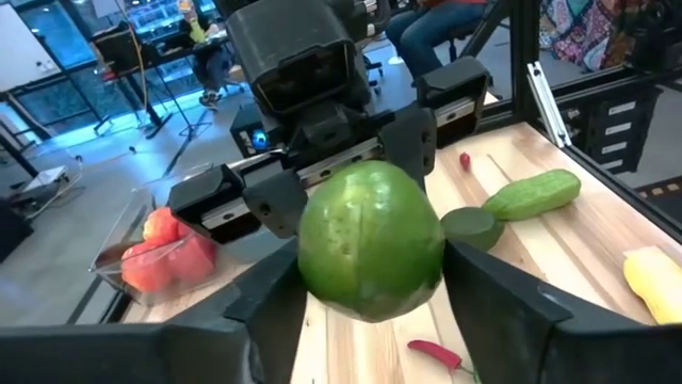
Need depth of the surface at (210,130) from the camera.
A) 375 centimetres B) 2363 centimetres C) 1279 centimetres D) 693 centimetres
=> A) 375 centimetres
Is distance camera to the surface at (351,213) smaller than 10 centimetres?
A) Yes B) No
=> A) Yes
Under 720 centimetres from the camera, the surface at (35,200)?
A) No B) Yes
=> B) Yes
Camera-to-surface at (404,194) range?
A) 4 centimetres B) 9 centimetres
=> B) 9 centimetres
